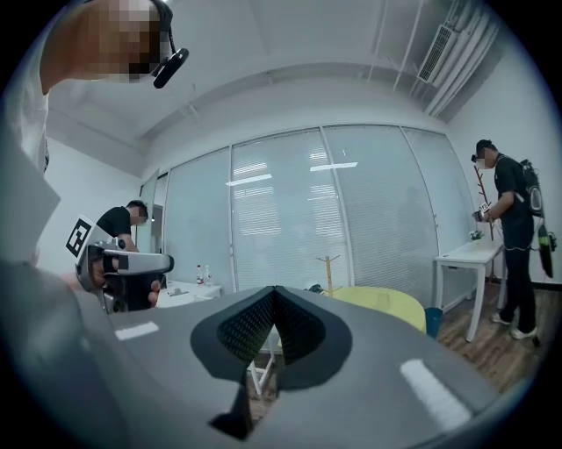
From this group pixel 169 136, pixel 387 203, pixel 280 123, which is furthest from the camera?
pixel 169 136

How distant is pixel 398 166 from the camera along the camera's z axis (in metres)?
1.063

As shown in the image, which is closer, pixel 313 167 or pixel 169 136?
pixel 313 167

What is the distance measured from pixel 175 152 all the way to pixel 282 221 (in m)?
2.037

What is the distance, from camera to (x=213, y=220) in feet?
4.307

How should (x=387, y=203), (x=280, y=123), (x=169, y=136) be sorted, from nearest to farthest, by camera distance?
1. (x=387, y=203)
2. (x=280, y=123)
3. (x=169, y=136)

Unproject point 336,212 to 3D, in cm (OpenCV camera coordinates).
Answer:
(50.8, -9.0, 114.5)

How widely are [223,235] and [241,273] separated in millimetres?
417

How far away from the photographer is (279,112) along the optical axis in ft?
4.493

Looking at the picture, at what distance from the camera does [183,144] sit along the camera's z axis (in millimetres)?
1598

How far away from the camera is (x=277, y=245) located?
3.897 feet

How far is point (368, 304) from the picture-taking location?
2.100 feet

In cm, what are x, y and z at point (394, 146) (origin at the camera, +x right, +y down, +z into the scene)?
(128.1, -86.2, 109.0)

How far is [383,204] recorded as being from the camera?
106.2cm

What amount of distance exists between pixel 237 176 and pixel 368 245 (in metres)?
1.463

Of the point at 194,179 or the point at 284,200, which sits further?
the point at 194,179

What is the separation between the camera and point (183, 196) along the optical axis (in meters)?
1.439

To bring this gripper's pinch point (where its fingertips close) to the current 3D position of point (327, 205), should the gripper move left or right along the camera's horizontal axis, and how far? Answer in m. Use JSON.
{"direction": "right", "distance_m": 0.432}

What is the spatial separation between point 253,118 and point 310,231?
5.116 feet

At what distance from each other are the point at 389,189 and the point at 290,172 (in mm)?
1004

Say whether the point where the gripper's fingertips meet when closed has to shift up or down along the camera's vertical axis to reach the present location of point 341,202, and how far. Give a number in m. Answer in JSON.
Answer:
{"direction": "up", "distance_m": 0.238}

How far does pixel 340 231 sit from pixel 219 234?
3.808ft

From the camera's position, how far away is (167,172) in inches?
61.71

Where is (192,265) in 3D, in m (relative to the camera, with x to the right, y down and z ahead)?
(-0.985, 0.480, 1.292)

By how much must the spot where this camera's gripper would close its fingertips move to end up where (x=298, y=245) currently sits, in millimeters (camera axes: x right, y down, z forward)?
(163, 149, 1059)

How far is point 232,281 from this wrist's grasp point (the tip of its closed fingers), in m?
1.289

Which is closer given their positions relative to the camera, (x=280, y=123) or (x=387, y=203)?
(x=387, y=203)
